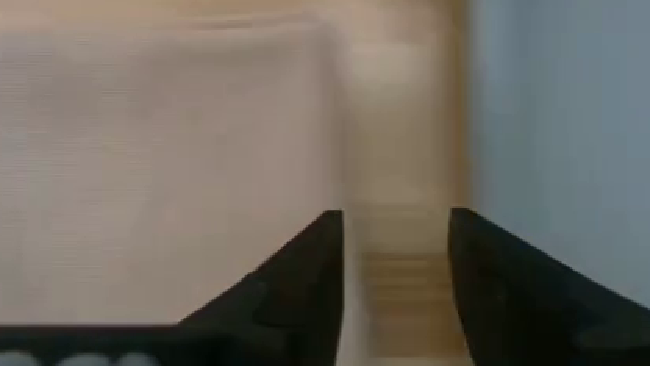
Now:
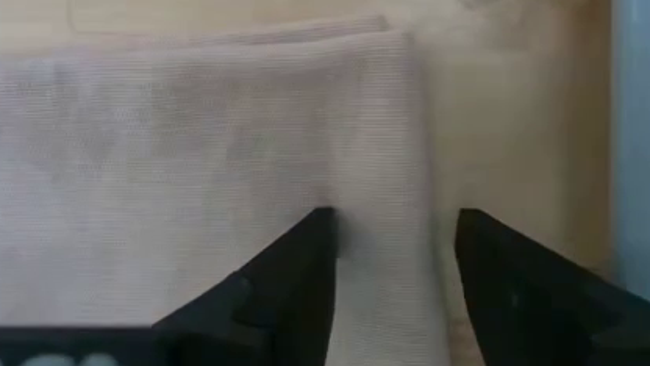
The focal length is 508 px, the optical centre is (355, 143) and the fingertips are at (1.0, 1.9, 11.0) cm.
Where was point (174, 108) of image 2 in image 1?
[143, 80]
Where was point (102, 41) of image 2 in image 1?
[82, 27]
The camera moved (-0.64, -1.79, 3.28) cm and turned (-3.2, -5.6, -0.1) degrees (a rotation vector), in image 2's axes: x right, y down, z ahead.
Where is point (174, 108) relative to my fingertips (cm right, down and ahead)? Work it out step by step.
In image 1: (143, 80)
Lens distortion: small
Corrected for the turn = (143, 80) rotated by (3.2, 5.6, 0.1) degrees = (198, 53)
Disparity in y = 53 - 108 = -55 px
Pixels from centre = 53 - 143 = -90 px
Depth = (focal length × move down - pixels from centre × move ahead) / disparity = (508 × (-1.79) - (-90) × 3.28) / (-55) = (-909.32 - (-295.2)) / (-55) = -614.12 / (-55) = 11.2 cm
Right of the camera = (x - centre x) × depth / focal length = (174 - 355) × 11.2 / 508 = -4.0 cm
Down from the camera = (y - centre y) × depth / focal length = (108 - 143) × 11.2 / 508 = -0.8 cm
From the fingertips = (right, down, depth) - fingertips = (-4.0, -0.8, 11.2) - (1.0, 1.9, 11.0) = (-5.0, -2.7, 0.2) cm
If I closed now, would that point be between the fingertips? no
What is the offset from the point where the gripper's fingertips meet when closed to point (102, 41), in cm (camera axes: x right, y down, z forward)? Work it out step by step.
In image 1: (82, 27)
Lens distortion: small
Corrected for the turn = (82, 27) rotated by (3.2, 5.6, 0.1) degrees = (140, 2)
Disparity in y = 2 - 41 = -39 px
Pixels from centre = 2 - 143 = -141 px
Depth = (focal length × move down - pixels from centre × move ahead) / disparity = (508 × (-1.79) - (-141) × 3.28) / (-39) = (-909.32 - (-462.48)) / (-39) = -446.84 / (-39) = 11.5 cm
Right of the camera = (x - centre x) × depth / focal length = (102 - 355) × 11.5 / 508 = -5.7 cm
Down from the camera = (y - centre y) × depth / focal length = (41 - 143) × 11.5 / 508 = -2.3 cm
From the fingertips = (right, down, depth) - fingertips = (-5.7, -2.3, 11.5) - (1.0, 1.9, 11.0) = (-6.7, -4.2, 0.5) cm
If I closed now, would that point be between the fingertips? no
